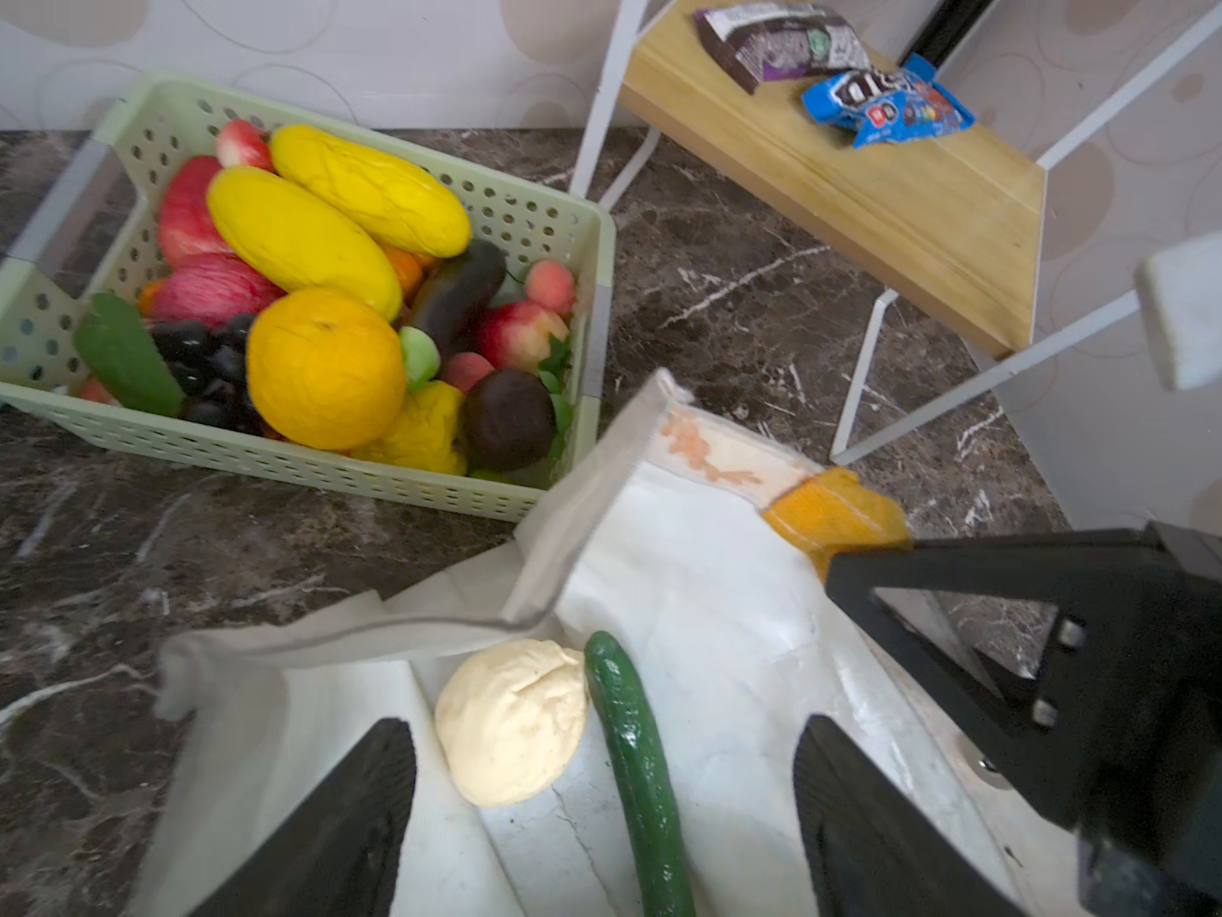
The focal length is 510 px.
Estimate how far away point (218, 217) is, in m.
0.285
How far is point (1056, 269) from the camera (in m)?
0.524
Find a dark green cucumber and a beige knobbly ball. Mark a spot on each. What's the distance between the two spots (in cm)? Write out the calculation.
Dark green cucumber: pixel (635, 762), depth ≈ 26.7 cm
Beige knobbly ball: pixel (513, 720), depth ≈ 25.0 cm
Gap in the image plane ≈ 6.7 cm
Depth gap = 26.7 − 25.0 = 1.7 cm
Straight-line distance = √(gap in the image plane² + depth gap²) = √(6.7² + 1.7²) = 6.9 cm
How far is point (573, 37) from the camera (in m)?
0.455
